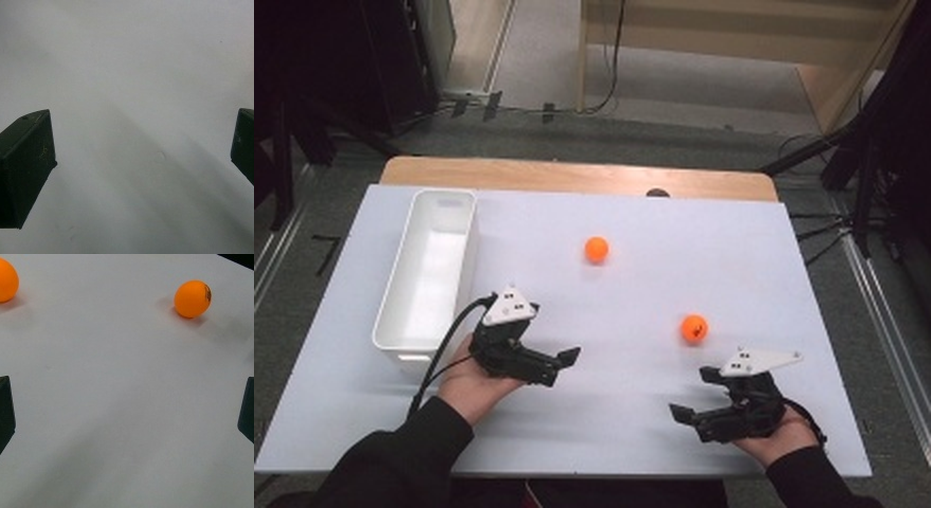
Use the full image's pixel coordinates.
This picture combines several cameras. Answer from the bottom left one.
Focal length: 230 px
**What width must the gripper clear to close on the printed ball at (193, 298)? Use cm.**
3.9 centimetres

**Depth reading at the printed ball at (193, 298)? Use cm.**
24.6 centimetres

